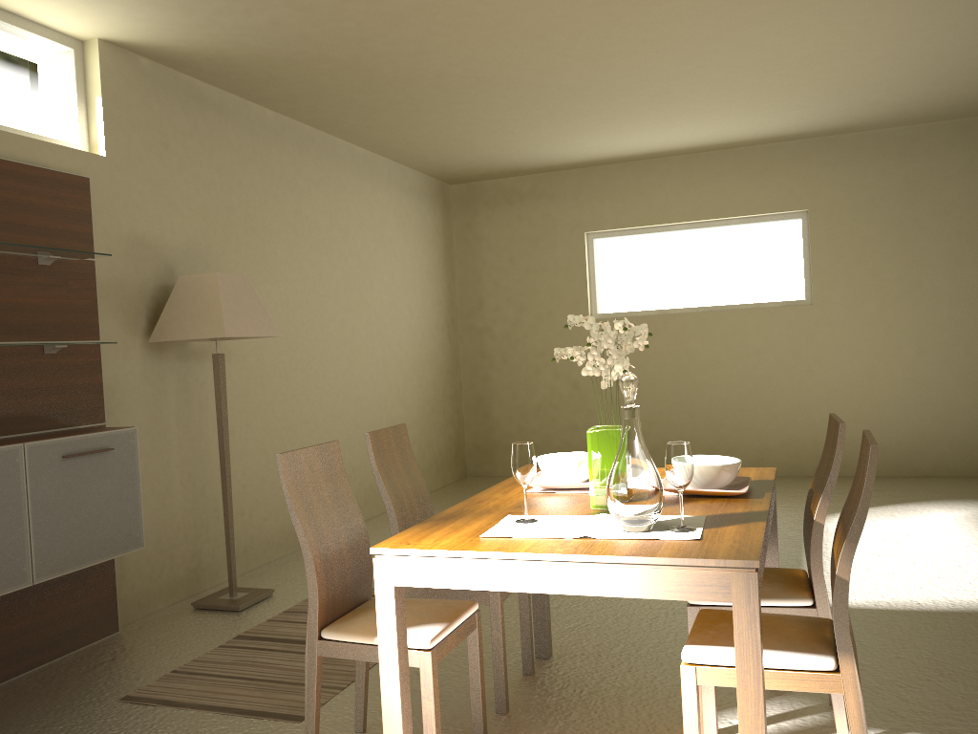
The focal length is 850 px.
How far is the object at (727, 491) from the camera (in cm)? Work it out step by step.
Endpoints: (663, 487), (749, 486)
Physical span ≈ 28.5 cm
Span in pixels = √((749 - 663)² + (487 - 486)²) = 86 px
Distance = focal length × physical span / span in pixels = 850 × 28.5 / 86 = 281.7 cm
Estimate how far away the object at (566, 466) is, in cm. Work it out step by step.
Endpoints: (539, 467), (588, 468)
Physical span ≈ 17.8 cm
Span in pixels = √((588 - 539)² + (468 - 467)²) = 49 px
Distance = focal length × physical span / span in pixels = 850 × 17.8 / 49 = 308.8 cm
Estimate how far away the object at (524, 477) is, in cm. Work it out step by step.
Endpoints: (521, 441), (530, 523)
Physical span ≈ 24.0 cm
Span in pixels = √((530 - 521)² + (523 - 441)²) = 82 px
Distance = focal length × physical span / span in pixels = 850 × 24.0 / 82 = 248.8 cm
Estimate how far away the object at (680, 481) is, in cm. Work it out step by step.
Endpoints: (677, 440), (684, 532)
Physical span ≈ 24.5 cm
Span in pixels = √((684 - 677)² + (532 - 440)²) = 92 px
Distance = focal length × physical span / span in pixels = 850 × 24.5 / 92 = 226.4 cm
